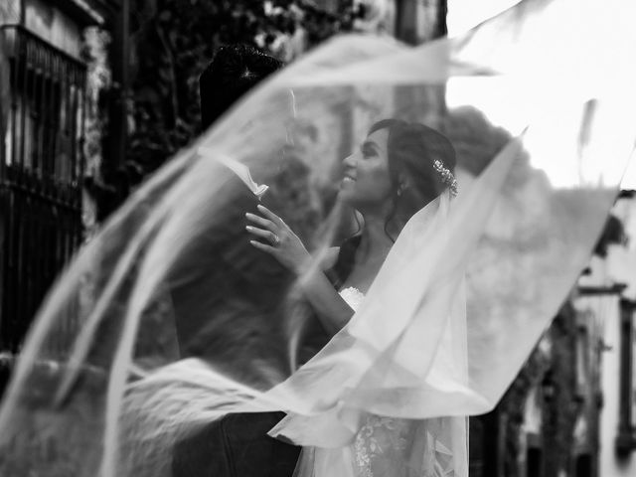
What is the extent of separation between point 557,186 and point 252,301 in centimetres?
76

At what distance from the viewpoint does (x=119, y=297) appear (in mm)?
3287

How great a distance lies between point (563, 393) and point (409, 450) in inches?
816

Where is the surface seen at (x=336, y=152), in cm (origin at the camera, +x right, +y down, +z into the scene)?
(5, -21, 345)

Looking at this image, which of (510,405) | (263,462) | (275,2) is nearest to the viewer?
(263,462)

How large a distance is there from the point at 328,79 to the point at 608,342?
24.6 m

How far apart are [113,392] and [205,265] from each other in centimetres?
38

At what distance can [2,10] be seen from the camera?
7730 millimetres

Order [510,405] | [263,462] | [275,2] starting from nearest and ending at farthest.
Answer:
[263,462]
[275,2]
[510,405]

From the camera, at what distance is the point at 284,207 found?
342 cm

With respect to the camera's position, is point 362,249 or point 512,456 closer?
point 362,249

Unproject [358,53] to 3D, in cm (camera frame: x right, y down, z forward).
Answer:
(10, -47, 351)

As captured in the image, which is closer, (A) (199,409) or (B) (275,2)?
(A) (199,409)

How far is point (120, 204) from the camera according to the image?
8.95 metres

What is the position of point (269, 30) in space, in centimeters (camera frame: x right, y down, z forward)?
(-35, -152, 1014)

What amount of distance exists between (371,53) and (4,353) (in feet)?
14.9

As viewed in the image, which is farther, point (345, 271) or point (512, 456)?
point (512, 456)

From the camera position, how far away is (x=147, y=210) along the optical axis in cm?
345

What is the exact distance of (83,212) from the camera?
8.75 m

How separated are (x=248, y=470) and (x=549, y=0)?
123 cm

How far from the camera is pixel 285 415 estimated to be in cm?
311

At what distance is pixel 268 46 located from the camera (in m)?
10.4

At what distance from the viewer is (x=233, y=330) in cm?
322
